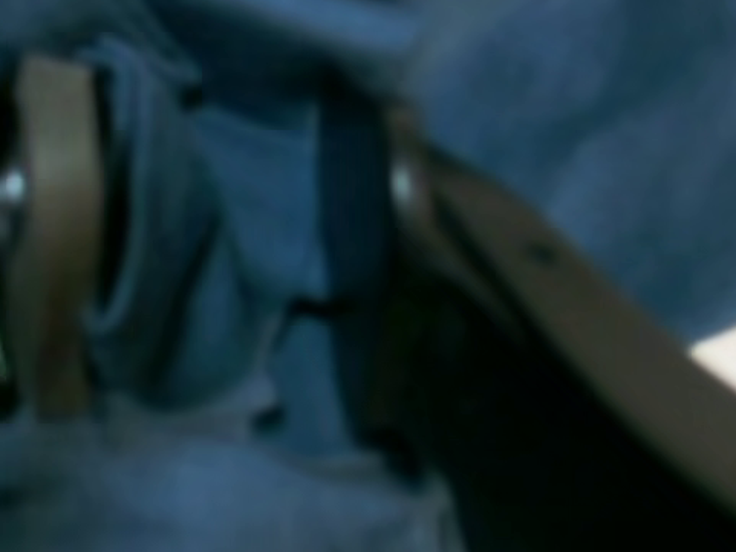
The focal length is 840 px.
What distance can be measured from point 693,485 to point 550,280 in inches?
0.98

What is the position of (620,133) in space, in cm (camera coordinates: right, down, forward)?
(3.7, -2.2, 13.5)

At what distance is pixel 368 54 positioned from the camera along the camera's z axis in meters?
0.110

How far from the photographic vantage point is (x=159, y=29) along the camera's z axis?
10.3 cm

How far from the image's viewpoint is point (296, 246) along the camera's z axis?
0.381 ft

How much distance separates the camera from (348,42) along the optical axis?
108mm

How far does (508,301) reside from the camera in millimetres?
79

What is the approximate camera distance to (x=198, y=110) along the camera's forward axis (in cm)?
10.8

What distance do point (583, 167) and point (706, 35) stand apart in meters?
0.025

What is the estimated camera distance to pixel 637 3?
0.129 m

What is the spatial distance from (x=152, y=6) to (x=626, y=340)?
0.220 feet

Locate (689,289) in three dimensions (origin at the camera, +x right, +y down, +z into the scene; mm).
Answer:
(50, 2, 147)

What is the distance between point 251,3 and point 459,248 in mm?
42

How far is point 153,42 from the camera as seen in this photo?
0.337ft

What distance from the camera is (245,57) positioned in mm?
106

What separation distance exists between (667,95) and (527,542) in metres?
0.079

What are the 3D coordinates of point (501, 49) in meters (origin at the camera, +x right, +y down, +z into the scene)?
(0.019, -0.033, 0.125)
